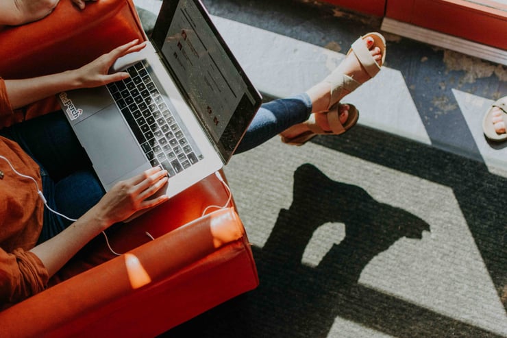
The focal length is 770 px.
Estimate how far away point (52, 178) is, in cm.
188.8
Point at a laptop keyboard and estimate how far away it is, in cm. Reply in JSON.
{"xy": [153, 121], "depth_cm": 182.1}
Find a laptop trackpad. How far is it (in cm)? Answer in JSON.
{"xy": [109, 145], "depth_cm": 181.3}
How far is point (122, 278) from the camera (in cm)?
161.0
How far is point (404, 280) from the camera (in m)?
2.08
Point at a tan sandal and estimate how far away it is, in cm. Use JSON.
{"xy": [318, 129], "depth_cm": 211.8}
